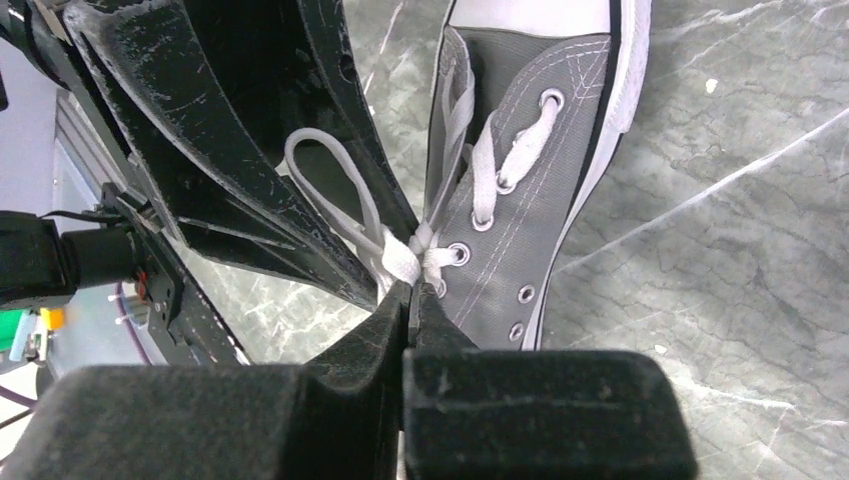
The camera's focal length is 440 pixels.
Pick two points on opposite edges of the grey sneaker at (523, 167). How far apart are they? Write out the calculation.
Real size ≈ 7.0 cm
Opposite edges: (429, 155), (599, 178)
Size in pixels = sqrt((599 - 429)^2 + (178 - 155)^2) = 172 px
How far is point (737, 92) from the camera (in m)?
0.158
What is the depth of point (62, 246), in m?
0.425
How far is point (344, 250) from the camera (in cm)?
15.2
